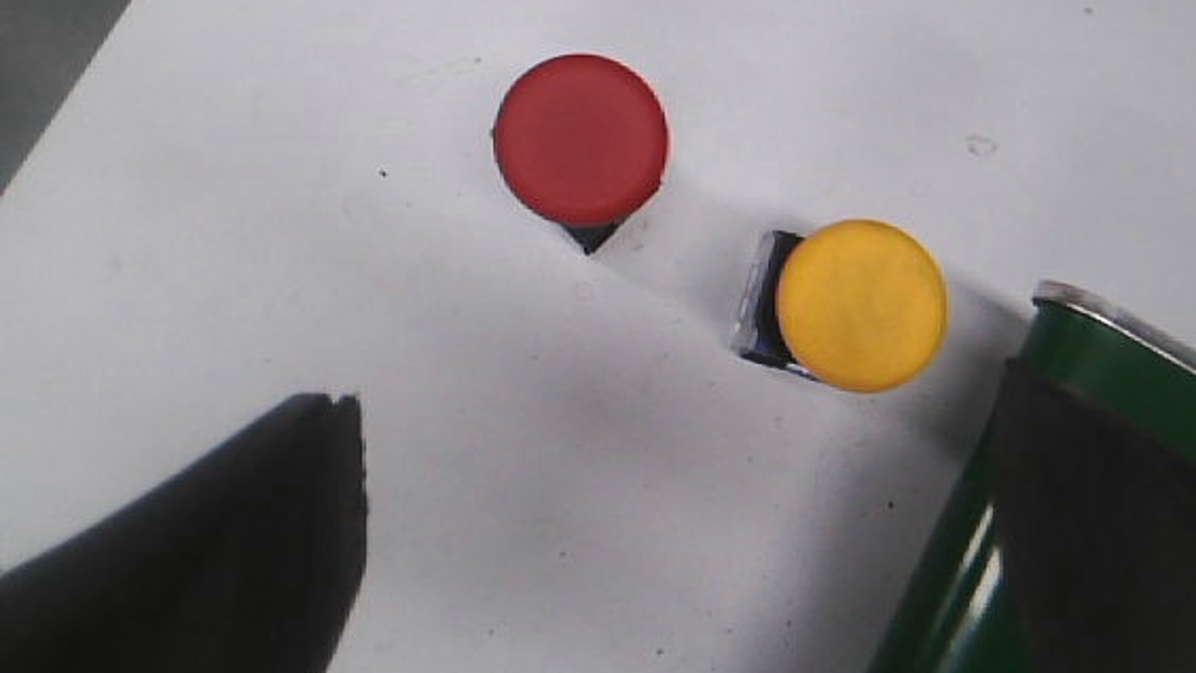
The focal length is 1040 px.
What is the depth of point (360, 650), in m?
0.281
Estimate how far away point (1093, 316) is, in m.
0.241
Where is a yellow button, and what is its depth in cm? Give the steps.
Position in the image: (862, 286)
Opposite edges: (861, 221), (861, 390)
Size in pixels = 390 - 221 = 169 px
Real size ≈ 3.8 cm
Distance = focal length · real size / size in pixels = 1040 · 3.8 / 169 = 23.4 cm
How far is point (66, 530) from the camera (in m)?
0.276
